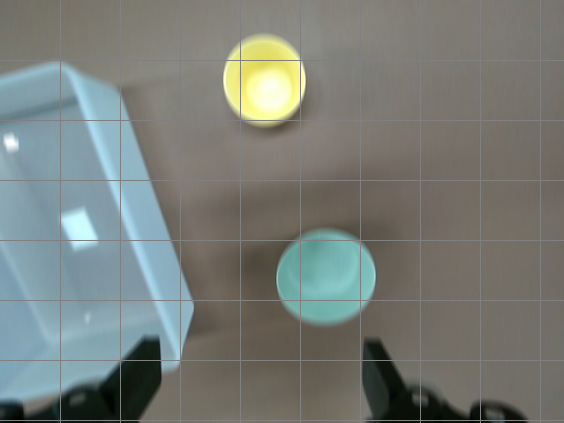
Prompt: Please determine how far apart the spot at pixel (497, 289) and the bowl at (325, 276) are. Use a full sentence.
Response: In the real scene, the spot at pixel (497, 289) and the bowl at (325, 276) are separated by 235 mm, point to point.

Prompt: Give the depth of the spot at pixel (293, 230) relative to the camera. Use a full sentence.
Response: Relative to the camera, the spot at pixel (293, 230) sits at a depth of 434 mm.

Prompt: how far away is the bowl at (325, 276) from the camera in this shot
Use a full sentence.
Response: The distance between the lens and the bowl at (325, 276) is 452 mm.

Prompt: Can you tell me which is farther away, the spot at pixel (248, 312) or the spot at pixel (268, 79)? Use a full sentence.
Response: As for the spot at pixel (248, 312) and the spot at pixel (268, 79), the farther away is the spot at pixel (248, 312).

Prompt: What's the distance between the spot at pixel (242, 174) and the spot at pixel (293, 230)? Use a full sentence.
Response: The spot at pixel (242, 174) and the spot at pixel (293, 230) sit about 95 mm from each other.

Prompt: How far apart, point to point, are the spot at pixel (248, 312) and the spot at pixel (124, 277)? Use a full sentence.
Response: The distance separating the spot at pixel (248, 312) and the spot at pixel (124, 277) is roughly 171 mm.

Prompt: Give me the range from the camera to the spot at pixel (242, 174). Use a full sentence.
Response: Along the camera's viewing axis, the spot at pixel (242, 174) is 416 mm out.

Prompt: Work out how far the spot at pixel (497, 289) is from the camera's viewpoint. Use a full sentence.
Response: The camera is separated from the spot at pixel (497, 289) by 455 mm.

